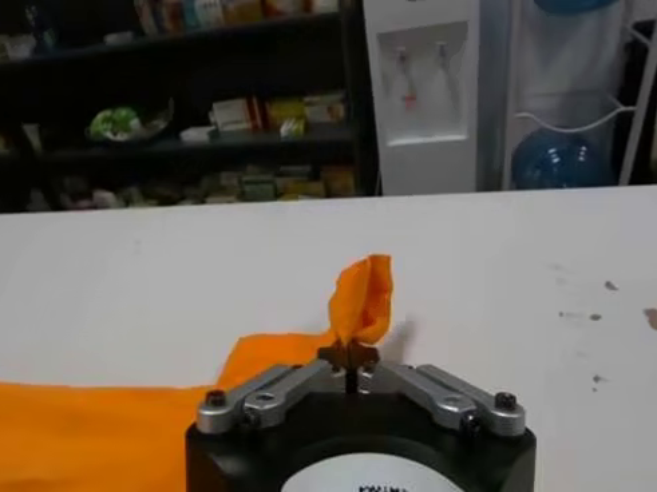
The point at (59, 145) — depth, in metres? 1.904
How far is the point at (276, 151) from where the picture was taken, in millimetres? 1876
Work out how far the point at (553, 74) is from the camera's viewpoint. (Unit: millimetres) 1468
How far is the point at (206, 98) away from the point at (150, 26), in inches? 12.4
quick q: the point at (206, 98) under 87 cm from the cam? no
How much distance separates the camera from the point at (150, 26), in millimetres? 1628
